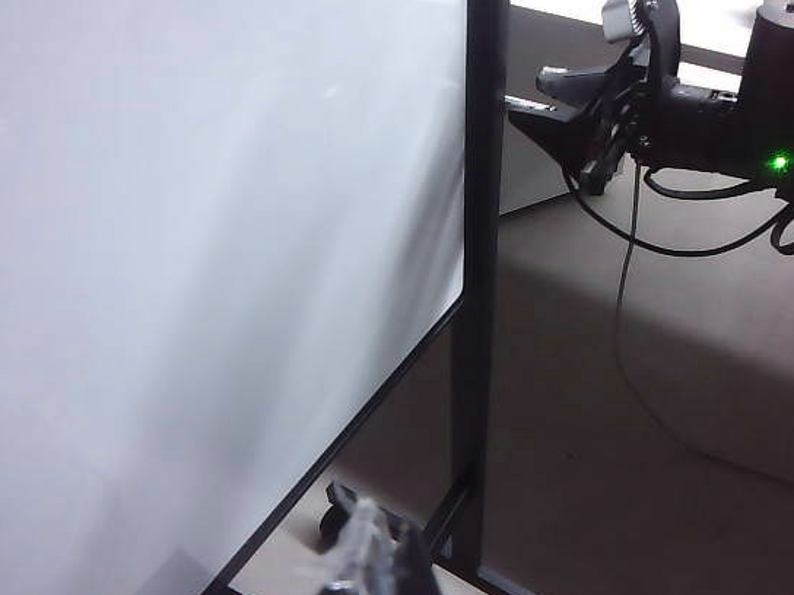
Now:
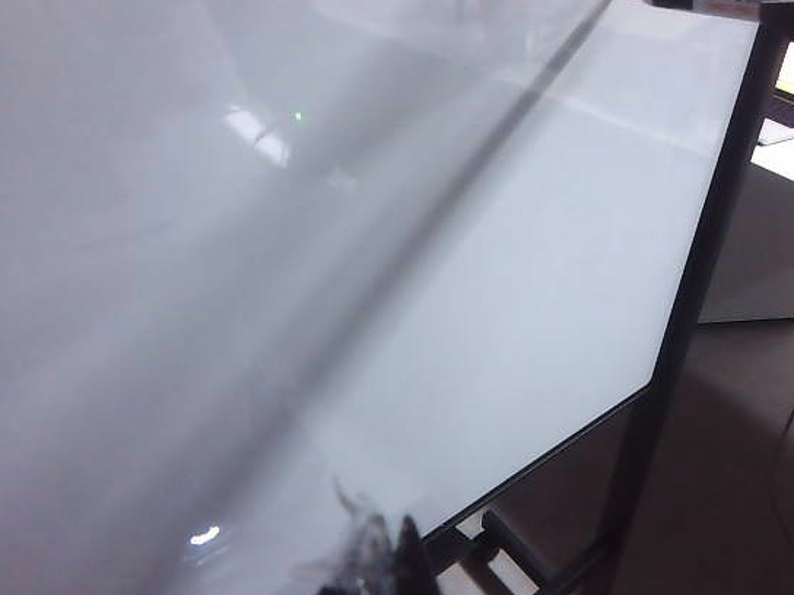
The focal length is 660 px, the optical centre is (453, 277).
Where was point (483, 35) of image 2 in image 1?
out of view
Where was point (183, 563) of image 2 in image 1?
out of view
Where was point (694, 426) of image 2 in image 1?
[530, 318]
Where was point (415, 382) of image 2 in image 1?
[2, 423]
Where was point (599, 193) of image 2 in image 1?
[278, 1]
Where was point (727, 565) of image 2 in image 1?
[593, 449]
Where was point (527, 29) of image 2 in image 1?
out of view
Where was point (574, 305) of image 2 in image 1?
[308, 209]
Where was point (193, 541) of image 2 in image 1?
out of view
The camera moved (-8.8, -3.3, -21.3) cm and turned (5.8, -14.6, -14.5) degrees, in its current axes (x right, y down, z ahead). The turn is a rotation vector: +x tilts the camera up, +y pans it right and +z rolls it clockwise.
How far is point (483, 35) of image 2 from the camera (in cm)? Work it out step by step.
In image 1: out of view, so can't triangulate
Depth by eye ≈ 38.4 cm
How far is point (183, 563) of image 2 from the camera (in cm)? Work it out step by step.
In image 1: out of view, so can't triangulate
Depth by eye ≈ 43.7 cm
